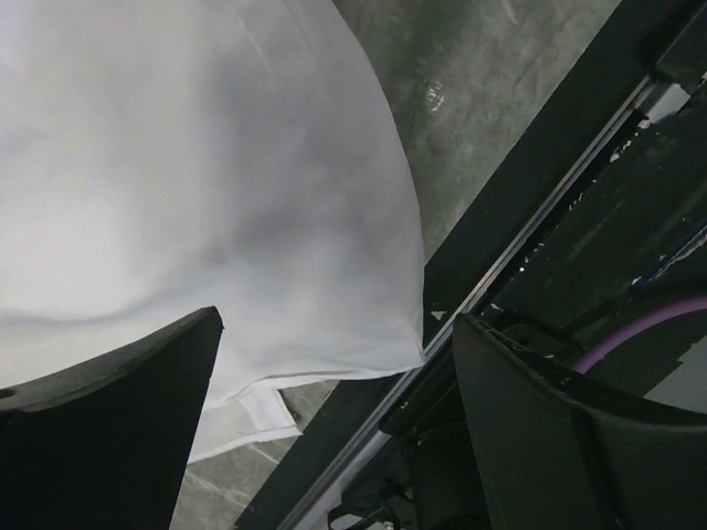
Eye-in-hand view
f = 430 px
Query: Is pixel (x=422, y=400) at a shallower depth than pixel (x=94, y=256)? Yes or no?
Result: no
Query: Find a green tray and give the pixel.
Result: I can't find the green tray in this picture.
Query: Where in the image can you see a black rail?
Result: (x=574, y=200)
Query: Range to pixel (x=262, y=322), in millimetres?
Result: approximately 200 mm
